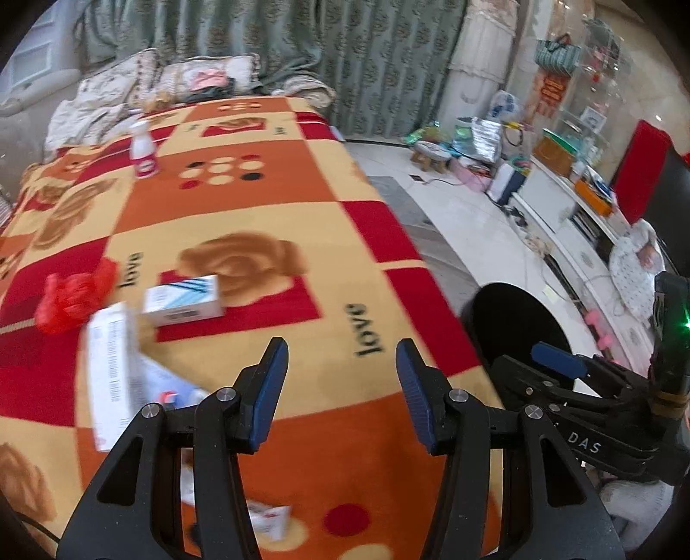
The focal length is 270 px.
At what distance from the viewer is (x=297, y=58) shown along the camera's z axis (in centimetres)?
126.3

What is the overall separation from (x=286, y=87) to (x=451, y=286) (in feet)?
4.212

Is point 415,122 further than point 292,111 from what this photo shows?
Yes

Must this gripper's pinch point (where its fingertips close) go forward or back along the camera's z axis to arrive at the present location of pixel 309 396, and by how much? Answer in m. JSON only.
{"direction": "forward", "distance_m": 0.058}

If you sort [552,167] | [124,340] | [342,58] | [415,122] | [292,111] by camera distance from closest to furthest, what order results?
[124,340] < [292,111] < [552,167] < [342,58] < [415,122]

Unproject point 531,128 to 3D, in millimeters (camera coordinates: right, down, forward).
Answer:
(1422, -1148, 1361)

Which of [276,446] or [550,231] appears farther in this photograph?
[550,231]

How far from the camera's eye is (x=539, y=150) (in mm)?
1119

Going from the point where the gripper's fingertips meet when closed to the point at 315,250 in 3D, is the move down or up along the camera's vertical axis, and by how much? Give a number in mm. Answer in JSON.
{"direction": "up", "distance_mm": 70}

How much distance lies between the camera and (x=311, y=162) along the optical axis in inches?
17.07

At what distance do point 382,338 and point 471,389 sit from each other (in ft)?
0.319

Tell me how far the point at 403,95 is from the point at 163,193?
2159 mm

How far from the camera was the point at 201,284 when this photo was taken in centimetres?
20.4

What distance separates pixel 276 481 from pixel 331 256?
0.735 feet

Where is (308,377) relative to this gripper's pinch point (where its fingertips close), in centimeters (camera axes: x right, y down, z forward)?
(-2.5, 4.0, 6.8)

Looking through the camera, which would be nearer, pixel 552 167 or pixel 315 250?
pixel 315 250

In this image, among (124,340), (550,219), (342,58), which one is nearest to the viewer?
(124,340)

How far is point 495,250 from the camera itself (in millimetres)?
1201

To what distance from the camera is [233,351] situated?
7.92 inches

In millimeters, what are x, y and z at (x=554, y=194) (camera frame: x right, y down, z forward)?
(1260, -516, 1134)

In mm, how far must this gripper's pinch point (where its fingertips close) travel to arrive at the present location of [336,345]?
92

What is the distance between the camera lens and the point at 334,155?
18.43 inches

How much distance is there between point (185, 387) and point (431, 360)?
0.203 metres

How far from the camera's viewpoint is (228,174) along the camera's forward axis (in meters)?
0.377

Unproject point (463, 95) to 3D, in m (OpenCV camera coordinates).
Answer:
(0.981, -1.499, 1.590)

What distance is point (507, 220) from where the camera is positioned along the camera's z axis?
4.775 ft

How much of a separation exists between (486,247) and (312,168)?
111.1 centimetres
